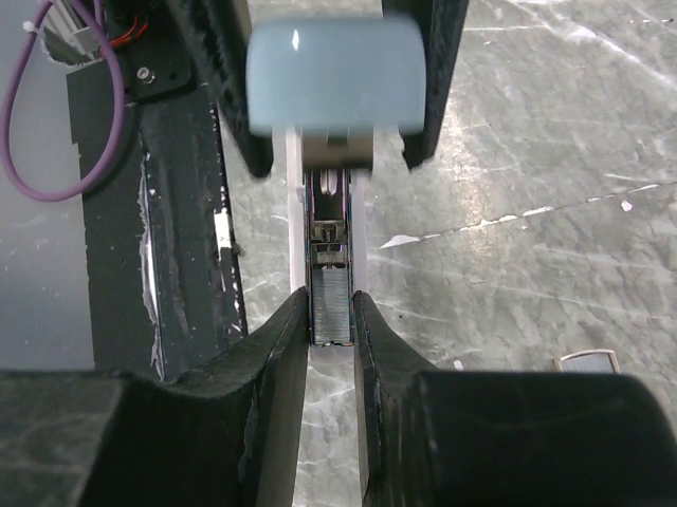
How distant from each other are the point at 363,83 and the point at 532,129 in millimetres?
249

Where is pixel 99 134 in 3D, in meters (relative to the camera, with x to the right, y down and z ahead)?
(-0.199, -0.094, 0.333)

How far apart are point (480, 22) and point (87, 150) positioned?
317 millimetres

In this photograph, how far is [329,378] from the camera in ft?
0.888

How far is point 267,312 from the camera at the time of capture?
28.6cm

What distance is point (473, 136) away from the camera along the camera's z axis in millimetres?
279

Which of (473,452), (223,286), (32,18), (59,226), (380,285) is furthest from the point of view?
(32,18)

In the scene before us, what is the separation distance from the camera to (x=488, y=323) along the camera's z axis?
257 mm

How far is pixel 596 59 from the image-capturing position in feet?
0.889

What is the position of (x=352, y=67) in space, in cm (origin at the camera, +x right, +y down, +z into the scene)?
(0.1, -2.7, 6.0)

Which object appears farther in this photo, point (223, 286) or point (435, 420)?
point (223, 286)

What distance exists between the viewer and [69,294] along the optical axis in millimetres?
316

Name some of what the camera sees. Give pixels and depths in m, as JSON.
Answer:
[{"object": "open magazine", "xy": [329, 238], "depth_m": 0.144}]

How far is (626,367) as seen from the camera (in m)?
0.239

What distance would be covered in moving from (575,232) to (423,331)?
0.368 ft

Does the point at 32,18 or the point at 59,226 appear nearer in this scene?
the point at 59,226

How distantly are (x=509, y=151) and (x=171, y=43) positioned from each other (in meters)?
0.272

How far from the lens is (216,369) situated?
0.263 ft
